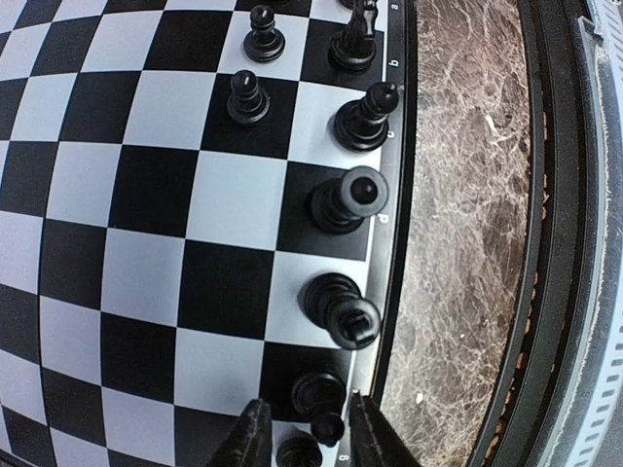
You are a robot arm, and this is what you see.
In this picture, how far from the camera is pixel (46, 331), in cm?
Maybe 10.5 cm.
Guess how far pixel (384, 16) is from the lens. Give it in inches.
The camera is 4.7 in from pixel (384, 16).
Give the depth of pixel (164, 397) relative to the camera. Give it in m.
It's about 0.108 m away.
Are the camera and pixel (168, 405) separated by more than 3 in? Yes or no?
yes
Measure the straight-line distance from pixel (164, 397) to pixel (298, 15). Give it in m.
roughly 0.159 m
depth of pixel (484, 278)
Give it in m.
About 0.135 m from the camera.
